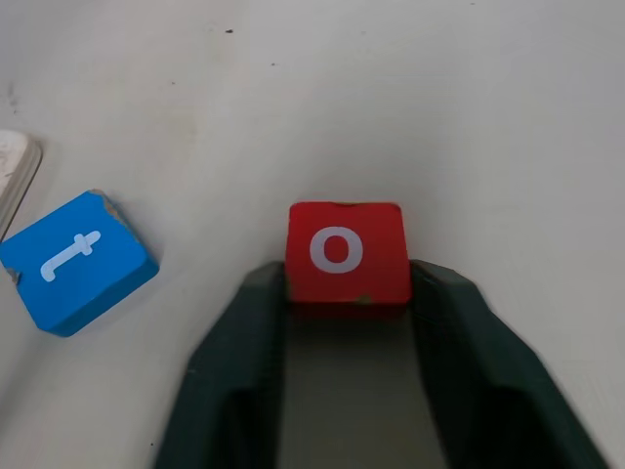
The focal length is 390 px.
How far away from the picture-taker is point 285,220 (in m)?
0.111

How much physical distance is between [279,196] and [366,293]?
0.043 meters

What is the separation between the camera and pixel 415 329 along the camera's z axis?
9.1 cm

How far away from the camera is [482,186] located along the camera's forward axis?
0.375 feet

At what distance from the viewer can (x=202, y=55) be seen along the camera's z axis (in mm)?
145

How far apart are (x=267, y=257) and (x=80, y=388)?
0.055 metres

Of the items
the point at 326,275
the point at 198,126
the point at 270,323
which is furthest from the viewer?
the point at 198,126

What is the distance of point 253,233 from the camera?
0.358ft

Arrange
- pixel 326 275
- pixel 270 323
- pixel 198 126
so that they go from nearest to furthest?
pixel 270 323 < pixel 326 275 < pixel 198 126

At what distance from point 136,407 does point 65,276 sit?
0.127ft

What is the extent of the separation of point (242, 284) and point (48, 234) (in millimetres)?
63

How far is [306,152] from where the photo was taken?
122 millimetres

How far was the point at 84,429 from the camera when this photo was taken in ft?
0.286

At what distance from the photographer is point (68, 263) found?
0.100m

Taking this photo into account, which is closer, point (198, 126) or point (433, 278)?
point (433, 278)

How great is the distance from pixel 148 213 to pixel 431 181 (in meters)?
0.084

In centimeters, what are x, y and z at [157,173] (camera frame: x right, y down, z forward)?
(-4.7, -1.9, 11.9)

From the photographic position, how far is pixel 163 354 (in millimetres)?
94

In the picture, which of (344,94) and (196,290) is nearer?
(196,290)

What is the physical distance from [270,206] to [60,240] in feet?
0.190

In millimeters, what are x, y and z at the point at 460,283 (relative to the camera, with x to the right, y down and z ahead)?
(31, 10, 78)

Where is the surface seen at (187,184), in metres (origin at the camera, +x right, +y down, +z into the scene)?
(-0.036, -0.015, 0.117)
